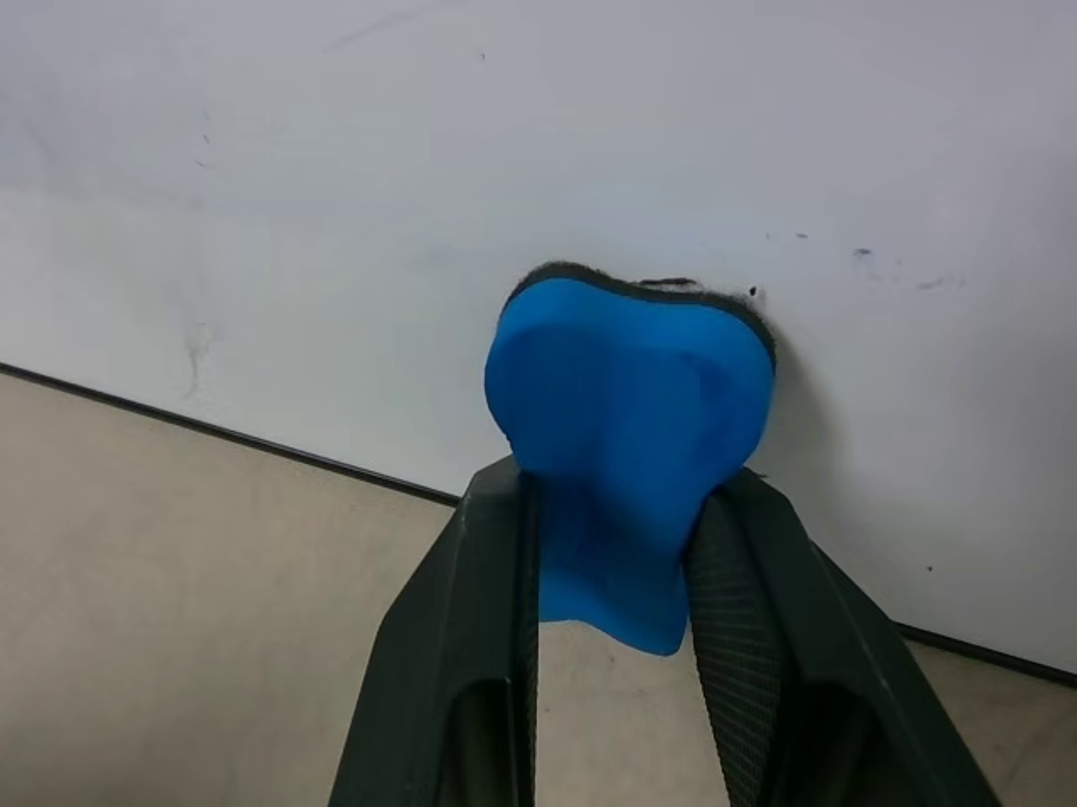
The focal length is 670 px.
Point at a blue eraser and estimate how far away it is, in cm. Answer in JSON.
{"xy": [633, 406], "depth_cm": 7.9}
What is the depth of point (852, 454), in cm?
9.0
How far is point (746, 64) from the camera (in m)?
0.062
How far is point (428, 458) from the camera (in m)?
0.128
